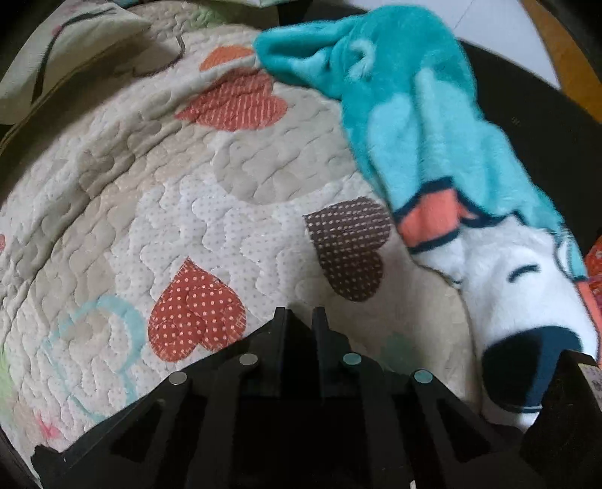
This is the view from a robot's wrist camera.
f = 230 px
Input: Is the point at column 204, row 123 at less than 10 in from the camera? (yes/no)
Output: yes
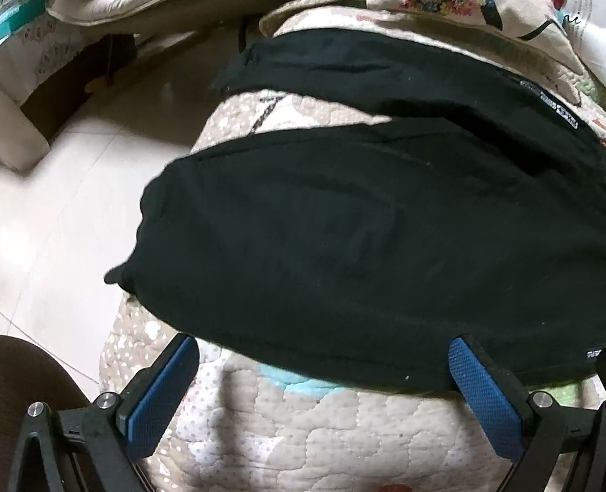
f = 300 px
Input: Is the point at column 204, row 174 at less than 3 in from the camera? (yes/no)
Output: no
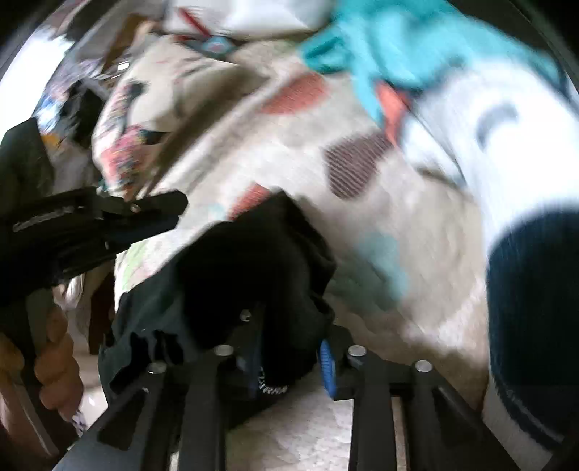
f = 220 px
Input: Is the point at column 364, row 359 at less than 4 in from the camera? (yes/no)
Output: yes
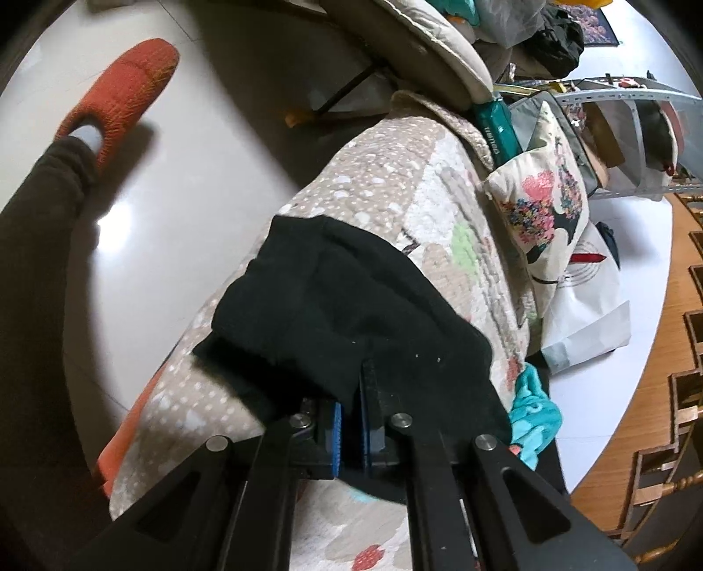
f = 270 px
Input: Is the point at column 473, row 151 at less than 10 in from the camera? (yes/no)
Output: no
